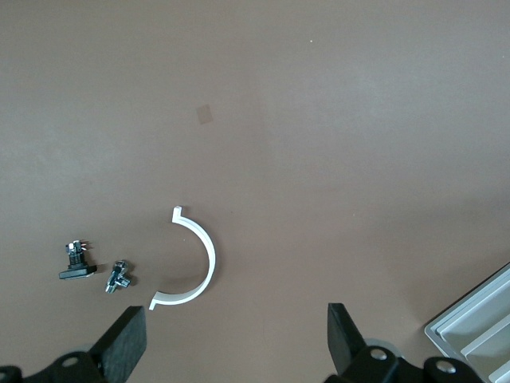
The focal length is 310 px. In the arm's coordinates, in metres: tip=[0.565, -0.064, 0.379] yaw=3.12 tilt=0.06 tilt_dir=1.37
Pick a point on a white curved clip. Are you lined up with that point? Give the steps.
White curved clip: pixel (162, 298)
Going straight down, the gripper lands at: (254, 199)
Error right in the image ≈ -0.171 m
Error up in the image ≈ -0.179 m
Image right, in the arm's axes = (cos(yaw), sin(yaw)) = (cos(3.12), sin(3.12)) = (-1.000, 0.022)
Image up, in the arm's axes = (-sin(yaw), cos(yaw)) = (-0.022, -1.000)
Move = error right × image right + error up × image up = -0.171 × (-1.000, 0.022) + (-0.179) × (-0.022, -1.000) = (0.175, 0.175) m
Goal = tip + move = (0.565, -0.064) + (0.175, 0.175) = (0.740, 0.111) m
Distance to move = √(0.175² + 0.175²) = 0.247 m
Lined up (within 0.02 m)? 0.247 ≥ 0.02, so no
